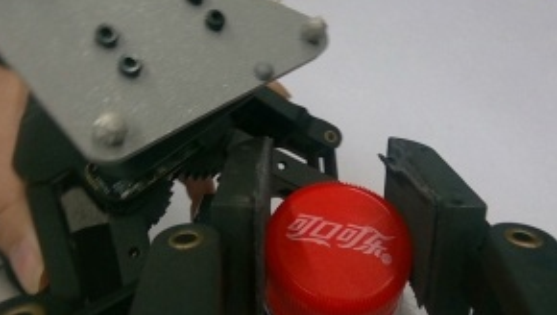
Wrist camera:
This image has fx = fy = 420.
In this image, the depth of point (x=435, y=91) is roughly 379 mm.
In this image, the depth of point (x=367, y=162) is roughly 334 mm.
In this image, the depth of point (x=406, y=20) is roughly 450 mm.
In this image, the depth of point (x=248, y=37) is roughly 79 mm.
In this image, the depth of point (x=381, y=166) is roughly 331 mm.
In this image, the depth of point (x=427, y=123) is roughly 356 mm.
